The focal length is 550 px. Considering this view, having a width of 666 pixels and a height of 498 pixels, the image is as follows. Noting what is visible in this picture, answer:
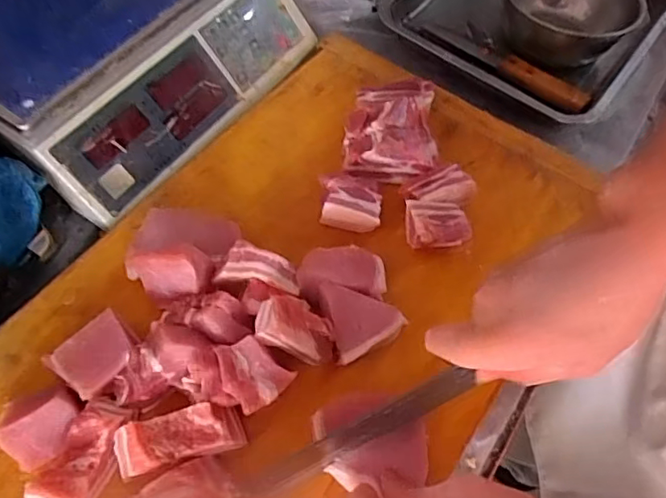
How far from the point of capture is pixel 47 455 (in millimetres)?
385

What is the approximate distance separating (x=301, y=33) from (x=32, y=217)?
0.367 meters

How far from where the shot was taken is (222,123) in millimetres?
571

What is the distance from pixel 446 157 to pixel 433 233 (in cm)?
13.5

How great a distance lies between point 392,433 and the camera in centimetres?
39.6

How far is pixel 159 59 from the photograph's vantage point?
53.4 cm

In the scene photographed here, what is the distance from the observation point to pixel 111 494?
15.29 inches

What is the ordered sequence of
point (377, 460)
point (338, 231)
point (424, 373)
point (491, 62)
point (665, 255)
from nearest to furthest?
1. point (665, 255)
2. point (377, 460)
3. point (424, 373)
4. point (338, 231)
5. point (491, 62)

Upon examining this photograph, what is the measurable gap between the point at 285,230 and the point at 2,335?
246 millimetres

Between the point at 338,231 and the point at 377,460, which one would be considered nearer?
the point at 377,460

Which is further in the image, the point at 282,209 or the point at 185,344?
the point at 282,209

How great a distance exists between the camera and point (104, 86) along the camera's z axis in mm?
499

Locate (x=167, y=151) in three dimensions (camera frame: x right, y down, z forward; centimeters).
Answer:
(-16.3, -9.7, 54.0)

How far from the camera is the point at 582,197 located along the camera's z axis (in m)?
0.533

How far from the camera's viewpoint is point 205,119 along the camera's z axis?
0.567 metres

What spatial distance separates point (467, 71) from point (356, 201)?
0.264m

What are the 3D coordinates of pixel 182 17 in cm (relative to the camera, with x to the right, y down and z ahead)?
(-15.0, -23.0, 54.2)

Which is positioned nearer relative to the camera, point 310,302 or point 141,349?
point 141,349

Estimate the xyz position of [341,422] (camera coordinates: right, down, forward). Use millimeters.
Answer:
(6, 124, 390)

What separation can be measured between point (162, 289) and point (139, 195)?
0.412 feet

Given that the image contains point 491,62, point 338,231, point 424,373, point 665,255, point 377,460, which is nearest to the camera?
point 665,255

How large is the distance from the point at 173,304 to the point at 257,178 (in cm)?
15.7

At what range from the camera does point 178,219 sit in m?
0.482
